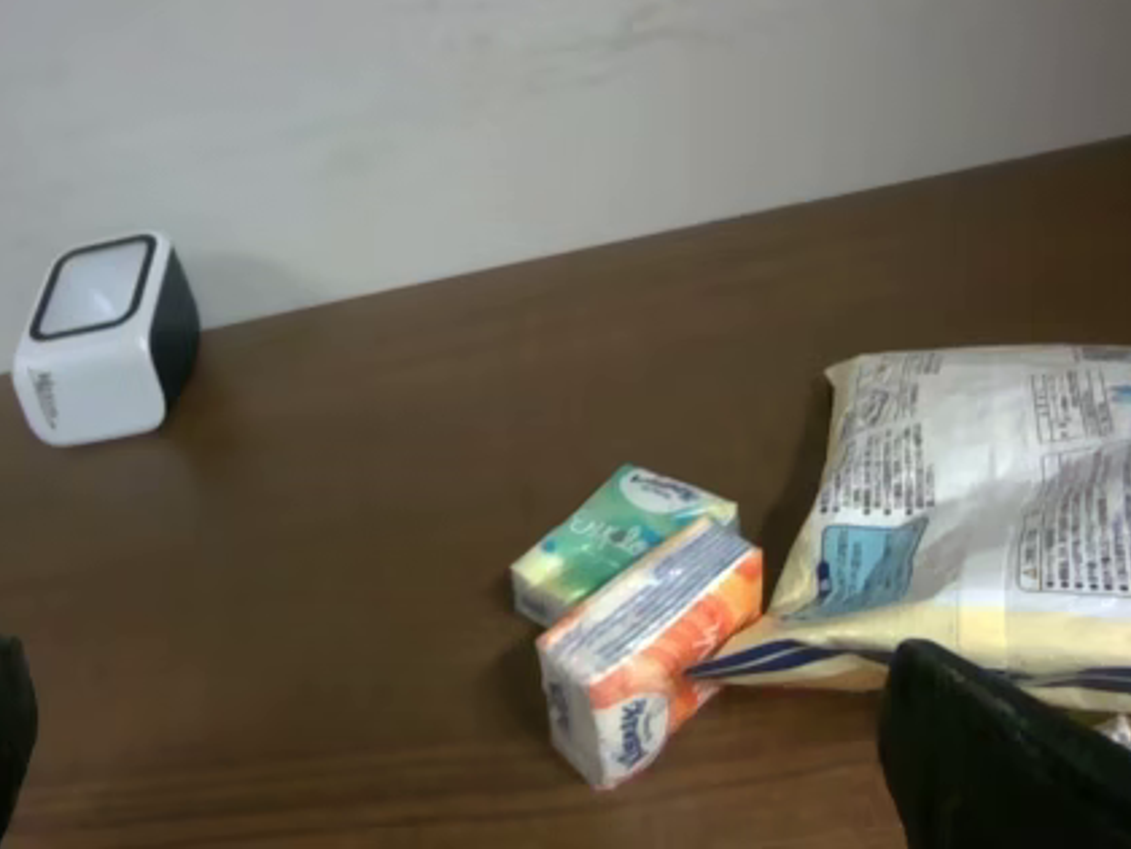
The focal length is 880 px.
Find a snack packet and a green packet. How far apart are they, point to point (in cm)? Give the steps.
Snack packet: at (1013, 537), depth ≈ 22.5 cm
Green packet: at (642, 508), depth ≈ 32.9 cm
Gap in the image plane ≈ 7.5 cm
Depth gap = 32.9 - 22.5 = 10.4 cm
Total distance = √(gap in the image plane² + depth gap²) = √(7.5² + 10.4²) = 12.8 cm
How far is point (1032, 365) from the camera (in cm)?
31.7
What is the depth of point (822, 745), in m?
0.26
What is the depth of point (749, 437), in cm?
39.6
